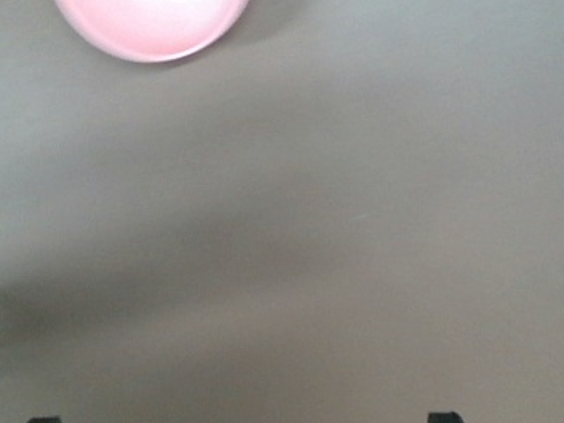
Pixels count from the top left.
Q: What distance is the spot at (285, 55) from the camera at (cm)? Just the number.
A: 45.2
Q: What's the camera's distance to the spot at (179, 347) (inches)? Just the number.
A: 21.0
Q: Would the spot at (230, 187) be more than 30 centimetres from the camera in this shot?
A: Yes.
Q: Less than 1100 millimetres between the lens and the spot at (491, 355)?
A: Yes.
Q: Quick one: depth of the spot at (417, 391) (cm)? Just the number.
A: 51.7
